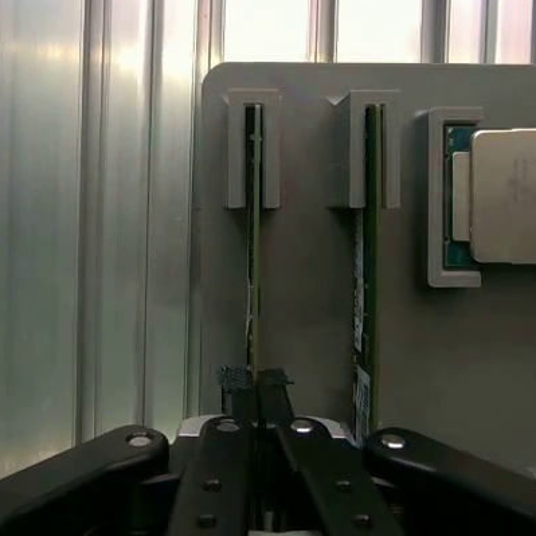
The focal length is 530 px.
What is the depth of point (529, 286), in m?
0.182
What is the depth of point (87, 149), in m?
0.189
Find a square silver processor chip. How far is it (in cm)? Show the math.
Location: (529, 172)
Endpoints: (529, 129), (529, 263)
Size in pixels = 263 - 129 = 134 px
Physical size ~ 4.3 cm
Depth = focal length * physical size / size in pixels = 530 * 4.3 / 134 = 17.0 cm
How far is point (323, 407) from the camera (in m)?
0.181
